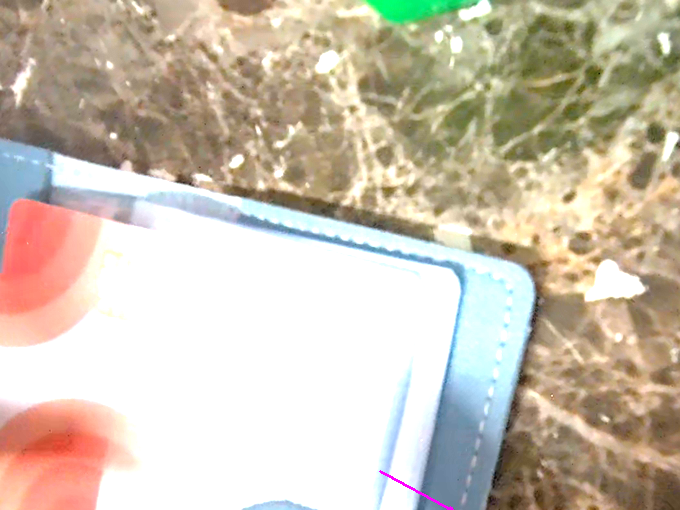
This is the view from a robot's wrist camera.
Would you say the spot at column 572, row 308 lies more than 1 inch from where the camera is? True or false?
true
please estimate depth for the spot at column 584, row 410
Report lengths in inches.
3
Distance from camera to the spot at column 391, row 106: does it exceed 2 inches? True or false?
true
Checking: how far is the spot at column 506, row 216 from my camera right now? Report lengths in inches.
4
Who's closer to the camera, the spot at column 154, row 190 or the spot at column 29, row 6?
spot at column 154, row 190
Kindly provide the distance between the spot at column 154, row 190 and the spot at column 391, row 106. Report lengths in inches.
2
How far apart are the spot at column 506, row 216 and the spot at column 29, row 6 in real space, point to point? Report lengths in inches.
5
